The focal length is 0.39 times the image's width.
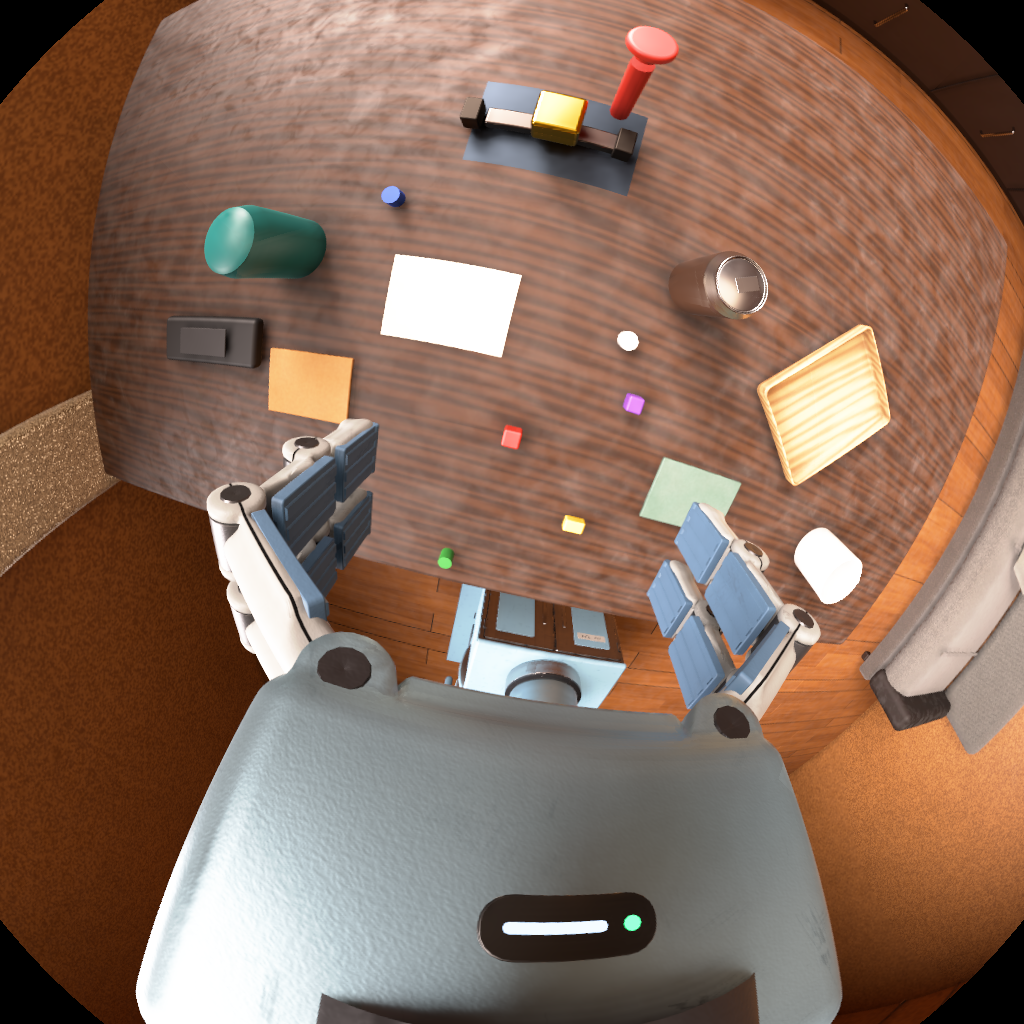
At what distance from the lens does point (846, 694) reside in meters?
2.073

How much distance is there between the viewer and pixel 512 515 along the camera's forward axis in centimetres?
53.8

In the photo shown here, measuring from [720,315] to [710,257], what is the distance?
0.056 metres

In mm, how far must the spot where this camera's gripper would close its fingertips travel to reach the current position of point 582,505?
386

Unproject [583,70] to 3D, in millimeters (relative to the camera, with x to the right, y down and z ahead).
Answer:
(83, -513, 243)

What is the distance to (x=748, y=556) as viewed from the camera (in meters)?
0.110

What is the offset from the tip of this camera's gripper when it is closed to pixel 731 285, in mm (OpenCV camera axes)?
(185, -199, 119)

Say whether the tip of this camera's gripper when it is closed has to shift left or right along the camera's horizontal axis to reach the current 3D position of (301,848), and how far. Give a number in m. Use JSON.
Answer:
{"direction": "left", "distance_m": 0.027}

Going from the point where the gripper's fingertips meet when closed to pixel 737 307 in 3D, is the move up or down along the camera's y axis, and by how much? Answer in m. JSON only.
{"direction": "up", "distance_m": 0.182}

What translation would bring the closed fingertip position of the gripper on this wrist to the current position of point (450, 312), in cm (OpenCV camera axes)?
(-7.7, -23.1, 26.1)

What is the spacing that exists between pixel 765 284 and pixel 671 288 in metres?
0.121

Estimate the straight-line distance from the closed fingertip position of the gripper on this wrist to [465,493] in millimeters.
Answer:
383

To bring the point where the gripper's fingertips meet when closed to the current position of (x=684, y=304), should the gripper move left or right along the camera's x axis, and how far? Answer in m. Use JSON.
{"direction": "right", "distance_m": 0.178}

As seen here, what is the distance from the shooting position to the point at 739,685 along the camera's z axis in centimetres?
6.6

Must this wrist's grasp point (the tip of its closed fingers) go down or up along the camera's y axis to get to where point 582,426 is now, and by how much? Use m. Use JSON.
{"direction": "up", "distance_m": 0.107}

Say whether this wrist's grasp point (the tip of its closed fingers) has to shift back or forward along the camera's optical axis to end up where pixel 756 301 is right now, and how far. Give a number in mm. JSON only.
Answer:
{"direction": "forward", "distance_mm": 122}

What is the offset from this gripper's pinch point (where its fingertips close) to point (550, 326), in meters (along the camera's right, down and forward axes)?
(0.038, -0.213, 0.265)

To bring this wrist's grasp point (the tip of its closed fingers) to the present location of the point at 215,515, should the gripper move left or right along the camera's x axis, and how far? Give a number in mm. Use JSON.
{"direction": "left", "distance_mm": 70}

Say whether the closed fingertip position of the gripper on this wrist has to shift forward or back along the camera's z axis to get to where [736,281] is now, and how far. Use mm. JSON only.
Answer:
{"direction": "forward", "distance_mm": 115}
